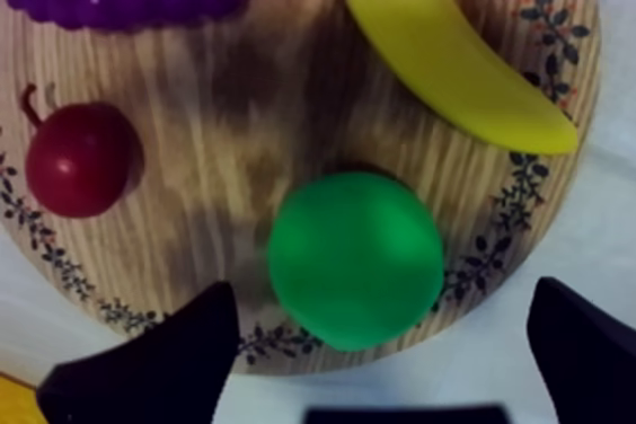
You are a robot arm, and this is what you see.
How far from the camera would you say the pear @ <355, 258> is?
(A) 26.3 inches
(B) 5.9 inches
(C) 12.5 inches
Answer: B
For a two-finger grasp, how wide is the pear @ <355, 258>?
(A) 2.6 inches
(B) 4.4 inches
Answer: A
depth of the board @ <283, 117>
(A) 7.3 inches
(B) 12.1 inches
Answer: A
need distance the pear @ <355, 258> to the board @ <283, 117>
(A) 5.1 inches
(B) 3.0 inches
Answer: B
